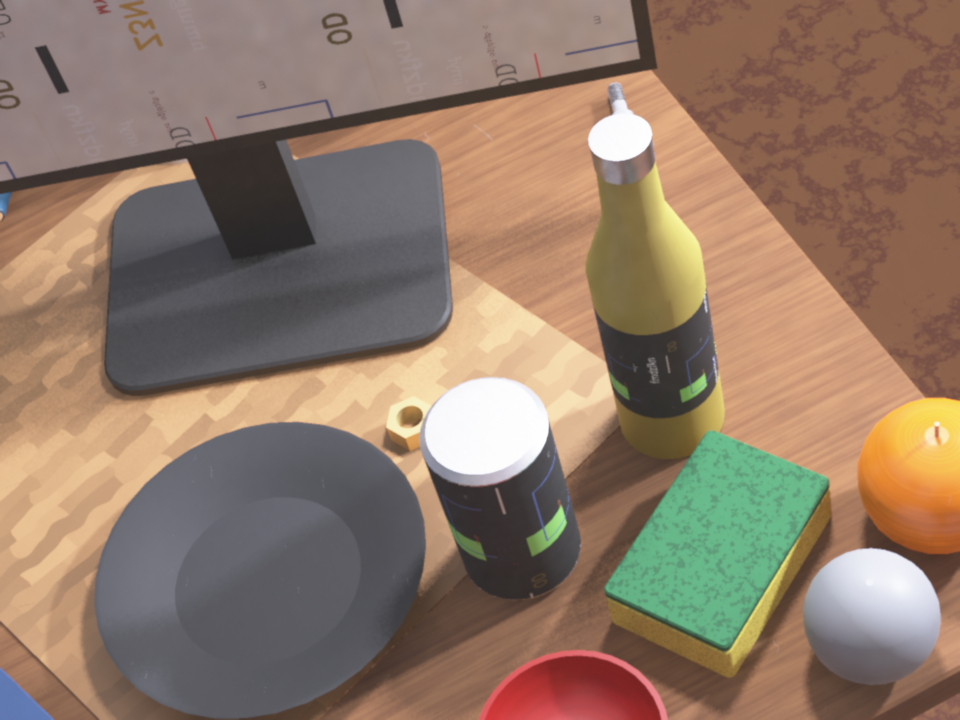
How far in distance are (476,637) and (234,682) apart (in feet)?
0.43

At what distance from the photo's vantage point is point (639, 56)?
108.1 centimetres

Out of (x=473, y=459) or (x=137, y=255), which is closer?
(x=473, y=459)

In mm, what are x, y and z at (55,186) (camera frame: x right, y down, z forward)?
(-289, -118, 1293)

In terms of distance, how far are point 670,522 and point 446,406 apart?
13.8 cm

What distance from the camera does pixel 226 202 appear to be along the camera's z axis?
1.16m

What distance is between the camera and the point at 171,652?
3.407 feet

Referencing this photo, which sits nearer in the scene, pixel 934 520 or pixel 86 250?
pixel 934 520

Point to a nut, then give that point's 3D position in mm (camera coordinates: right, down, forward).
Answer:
(403, 416), at (-45, 33, 1110)

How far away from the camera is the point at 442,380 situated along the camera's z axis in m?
1.13

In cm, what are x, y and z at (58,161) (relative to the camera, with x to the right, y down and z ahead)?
(-24.7, -11.6, 111.2)

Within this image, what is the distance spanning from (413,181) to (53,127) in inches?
9.44

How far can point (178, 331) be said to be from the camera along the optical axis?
3.864 ft

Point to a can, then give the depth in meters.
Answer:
[501, 487], 0.938 meters

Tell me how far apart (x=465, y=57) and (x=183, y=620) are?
1.158 feet

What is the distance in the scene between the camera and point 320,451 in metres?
1.09

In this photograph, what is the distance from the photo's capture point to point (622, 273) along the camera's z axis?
949mm

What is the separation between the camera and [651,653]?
1.00m
